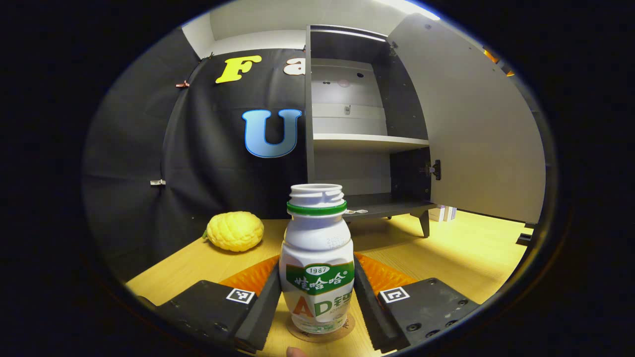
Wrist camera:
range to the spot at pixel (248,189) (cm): 74.0
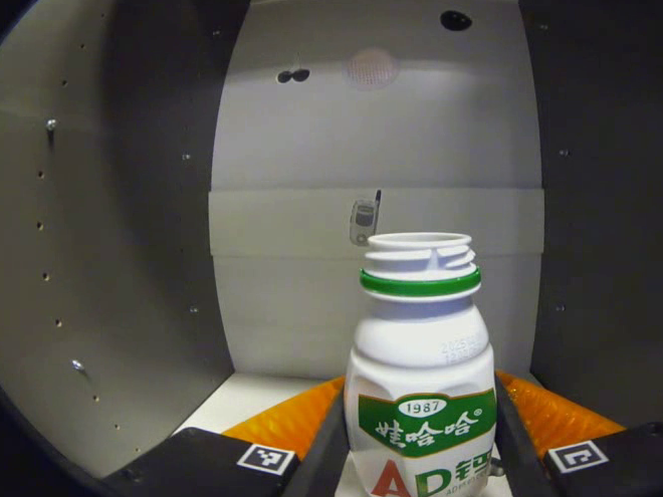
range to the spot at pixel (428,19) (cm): 27.7
